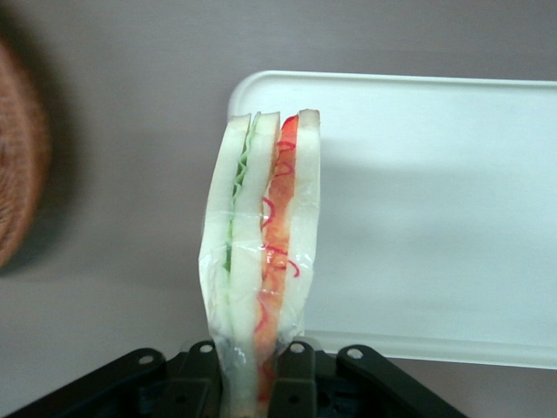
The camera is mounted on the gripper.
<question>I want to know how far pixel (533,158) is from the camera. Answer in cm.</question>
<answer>About 28.1 centimetres.</answer>
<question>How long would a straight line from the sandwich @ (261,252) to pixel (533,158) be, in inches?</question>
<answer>About 10.8 inches.</answer>
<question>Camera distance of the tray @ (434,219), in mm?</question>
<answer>About 303 millimetres.</answer>
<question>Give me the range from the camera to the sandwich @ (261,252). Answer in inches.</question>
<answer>About 5.1 inches.</answer>
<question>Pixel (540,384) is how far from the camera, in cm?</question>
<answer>About 34.8 centimetres.</answer>
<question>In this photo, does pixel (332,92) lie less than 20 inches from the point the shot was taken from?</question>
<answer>Yes.</answer>
